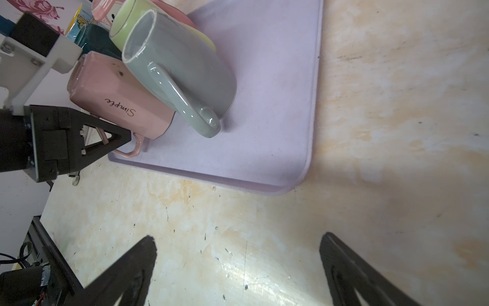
> Advance the TCP 8 inches along its approach direction: would it remain short of the purple tray near (x=264, y=106)? (yes/no)
No.
> Quick sanity check: is the pink mug near (x=119, y=106) closer than 5 inches to the end effector tips? (yes/no)
No.
> lateral offset of the purple tray near (x=264, y=106) from the gripper fingers?
1.1 inches to the right.
> vertical offset of the purple tray near (x=264, y=106) from the tool axis in the tool frame?
1.6 inches up.
